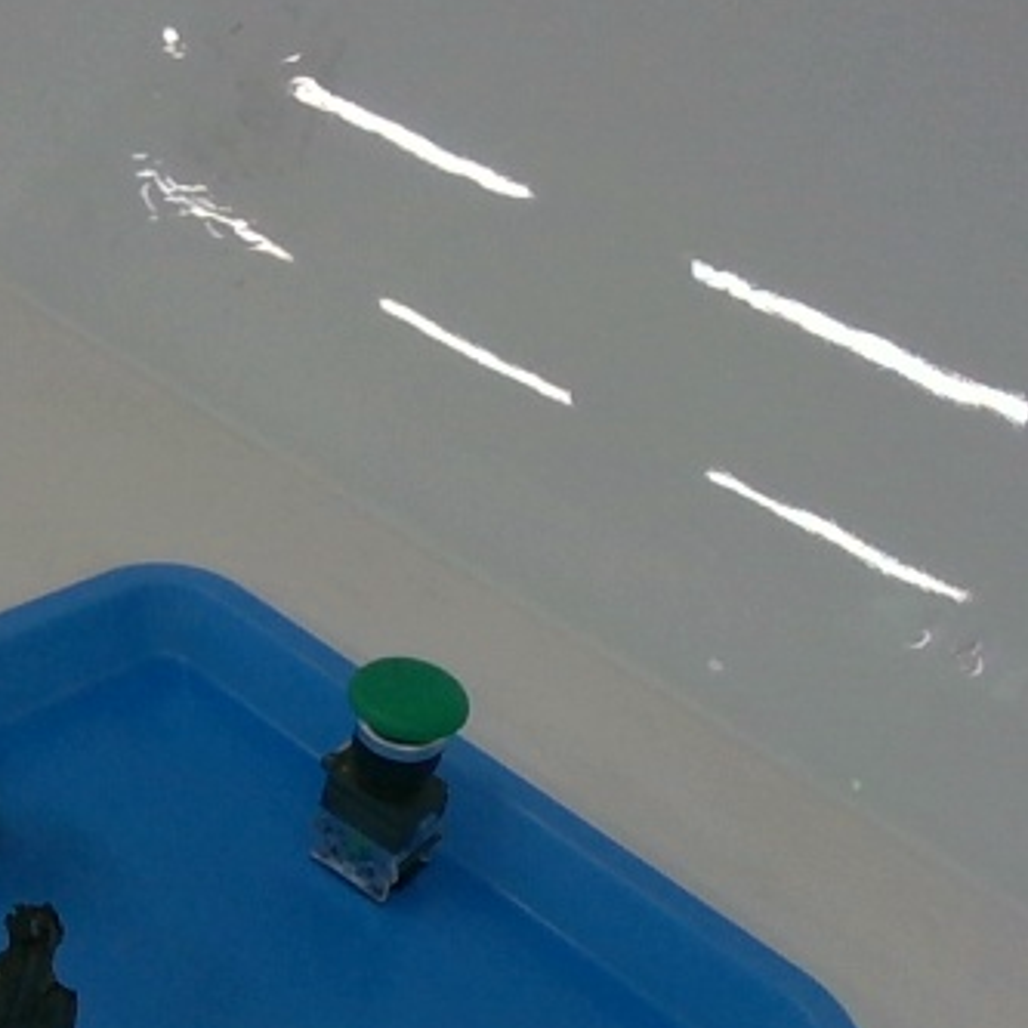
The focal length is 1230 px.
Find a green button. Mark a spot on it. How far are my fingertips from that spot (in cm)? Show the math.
Where the fingertips would meet: at (570, 980), depth ≈ 10.1 cm
Green button: at (412, 702), depth ≈ 38.1 cm
Ahead = object depth - fingertip depth = 38.1 - 10.1 = 28.0 cm
Right of the fingertips ≈ -2.4 cm
Down from the fingertips ≈ -2.3 cm
Total distance = √(ahead² + right² + down²) = √(28.0² + (-2.4)² + (-2.3)²) = 28.2 cm
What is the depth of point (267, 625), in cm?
47.4
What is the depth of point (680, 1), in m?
0.532
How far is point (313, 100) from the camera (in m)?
0.635
